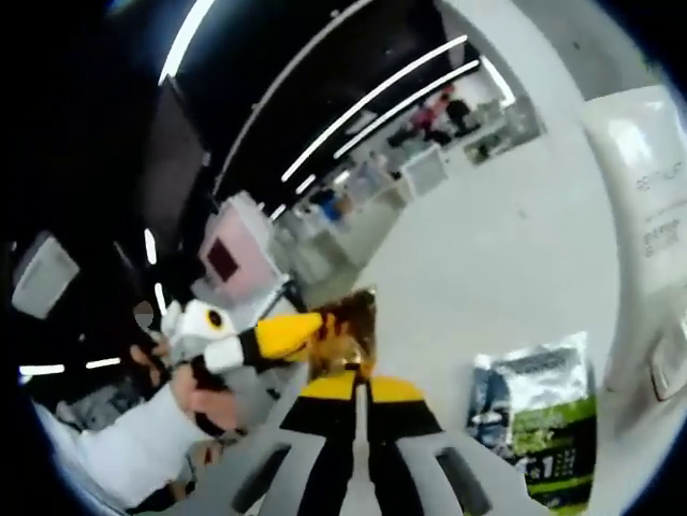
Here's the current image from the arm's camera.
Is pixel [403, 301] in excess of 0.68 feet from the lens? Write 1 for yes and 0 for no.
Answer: 1
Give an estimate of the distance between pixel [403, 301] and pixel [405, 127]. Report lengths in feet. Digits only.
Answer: 13.4
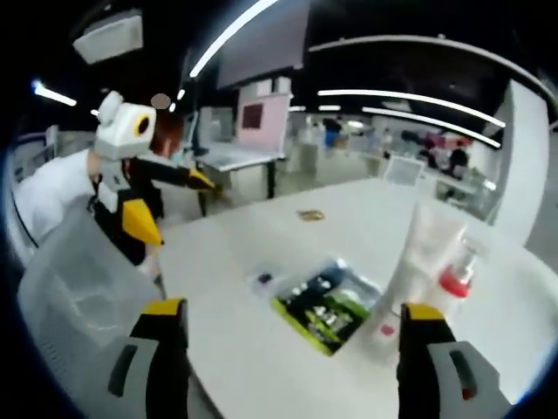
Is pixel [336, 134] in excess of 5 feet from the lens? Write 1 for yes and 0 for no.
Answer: 1
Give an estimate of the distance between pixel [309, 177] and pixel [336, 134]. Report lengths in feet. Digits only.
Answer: 3.6
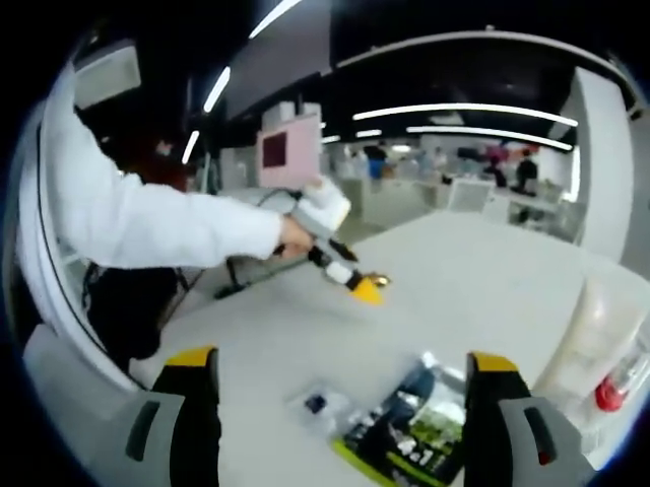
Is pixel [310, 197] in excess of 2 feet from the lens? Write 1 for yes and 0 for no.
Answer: 0
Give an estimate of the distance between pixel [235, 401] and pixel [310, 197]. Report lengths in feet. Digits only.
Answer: 0.9
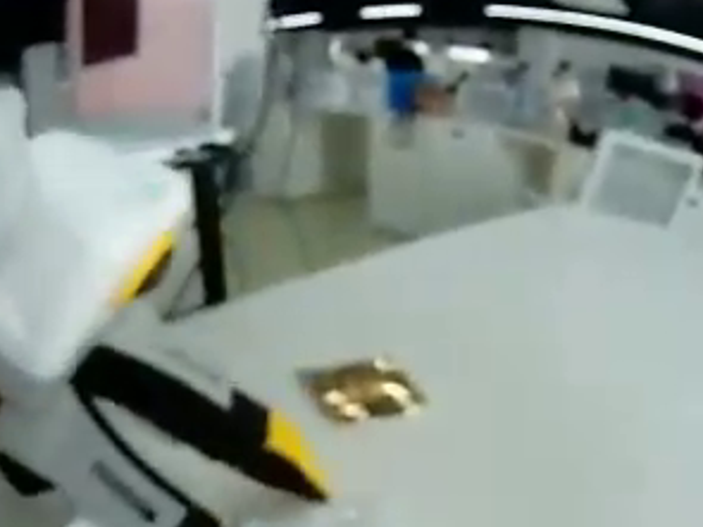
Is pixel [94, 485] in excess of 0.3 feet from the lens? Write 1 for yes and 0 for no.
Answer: 1
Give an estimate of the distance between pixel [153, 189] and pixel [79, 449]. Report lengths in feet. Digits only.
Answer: 0.3
